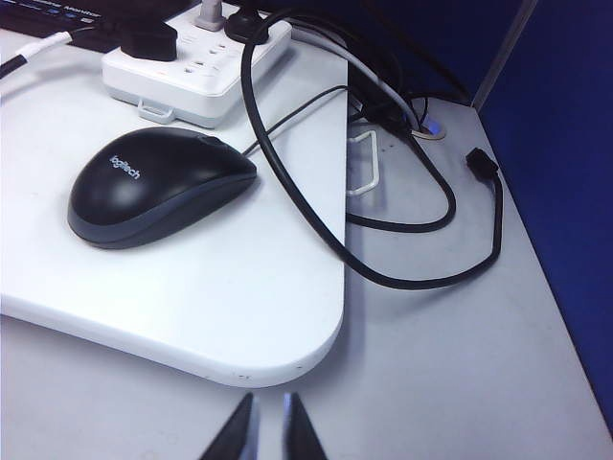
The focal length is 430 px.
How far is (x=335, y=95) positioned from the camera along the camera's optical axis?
0.40 m

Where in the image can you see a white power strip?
[195,57]

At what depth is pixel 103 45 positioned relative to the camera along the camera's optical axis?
1.200ft

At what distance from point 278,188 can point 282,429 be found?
0.470 feet

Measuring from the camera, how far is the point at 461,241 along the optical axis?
38.7 centimetres

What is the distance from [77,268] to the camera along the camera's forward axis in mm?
209

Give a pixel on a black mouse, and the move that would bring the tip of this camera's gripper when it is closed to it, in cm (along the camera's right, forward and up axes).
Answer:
(157, 187), offset (-6.8, 12.1, 5.8)

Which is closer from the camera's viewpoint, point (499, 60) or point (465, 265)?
point (465, 265)

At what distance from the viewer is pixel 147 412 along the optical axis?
0.22 metres

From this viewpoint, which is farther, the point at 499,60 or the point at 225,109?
the point at 499,60

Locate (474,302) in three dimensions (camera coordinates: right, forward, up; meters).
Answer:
(0.124, 0.333, -0.056)

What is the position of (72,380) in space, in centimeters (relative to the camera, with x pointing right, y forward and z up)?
(-12.2, 22.3, -7.8)

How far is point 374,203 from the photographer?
1.307 ft

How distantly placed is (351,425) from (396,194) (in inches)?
9.21

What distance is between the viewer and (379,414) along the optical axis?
249mm

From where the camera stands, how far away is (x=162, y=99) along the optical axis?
30.7 cm

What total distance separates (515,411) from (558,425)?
1.11 inches

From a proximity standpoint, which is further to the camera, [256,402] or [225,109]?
[225,109]

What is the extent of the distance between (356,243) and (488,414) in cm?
15.1
